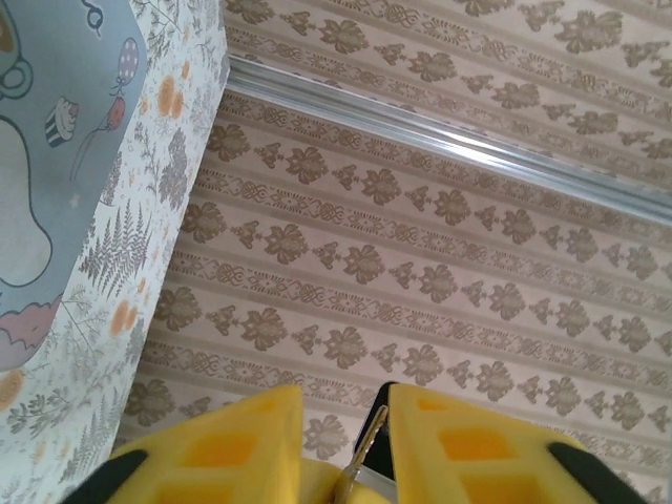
1. Along the viewing direction, how far away is the point at <28, 300>? A rough figure will do.
13 cm
2. Along the viewing direction, how far away is the point at <317, 429>? A rough figure will do.
63 cm
3. Along the viewing direction, how far away is the point at <128, 263>? A rough figure will do.
42 cm
4. Along the viewing direction, how far away is the point at <29, 96>? A rough figure will do.
10 cm
5. Along the viewing direction, how far away is the point at <485, 175>? A rough figure will do.
76 cm
6. Along the viewing direction, how far away is the point at <87, 77>? A rough figure will do.
13 cm
